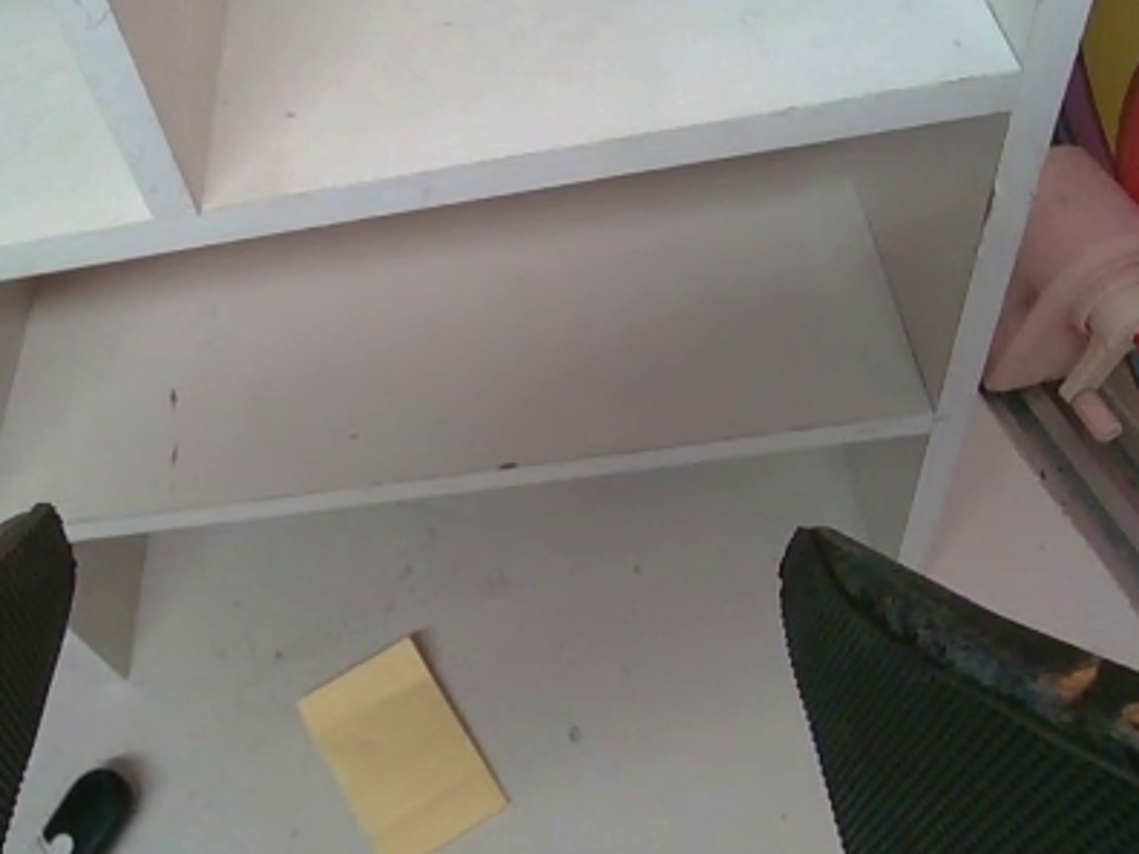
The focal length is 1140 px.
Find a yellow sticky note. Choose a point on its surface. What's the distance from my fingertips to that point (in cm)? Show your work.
Where the fingertips would meet: pixel (424, 544), depth ≈ 14.9 cm
Yellow sticky note: pixel (412, 772), depth ≈ 42.9 cm
Ahead = object depth - fingertip depth = 42.9 - 14.9 = 28.0 cm
Right of the fingertips ≈ -0.8 cm
Down from the fingertips ≈ 11.8 cm
Straight-line distance = √(ahead² + right² + down²) = √(28.0² + (-0.8)² + 11.8²) = 30.4 cm
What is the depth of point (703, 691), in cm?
42.8
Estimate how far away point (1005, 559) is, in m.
0.433
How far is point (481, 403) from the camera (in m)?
0.374
